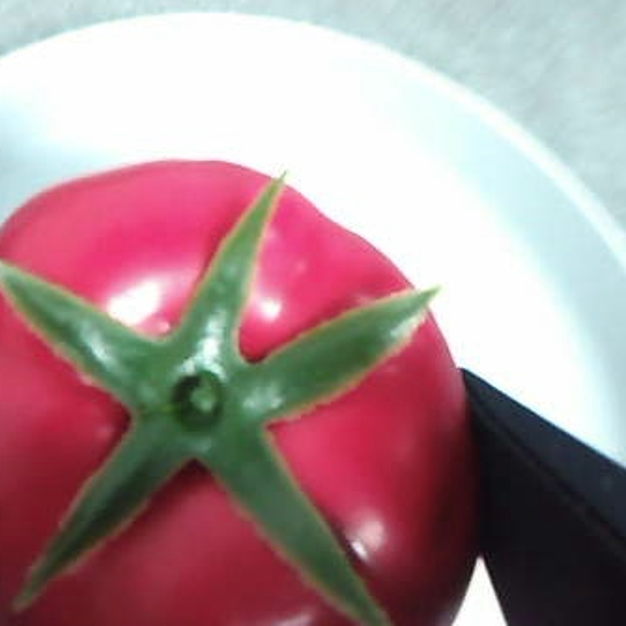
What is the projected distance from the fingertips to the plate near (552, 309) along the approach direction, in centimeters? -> Approximately 6.2 cm.
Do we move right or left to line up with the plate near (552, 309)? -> Easy: right.
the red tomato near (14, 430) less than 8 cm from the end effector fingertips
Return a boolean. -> true
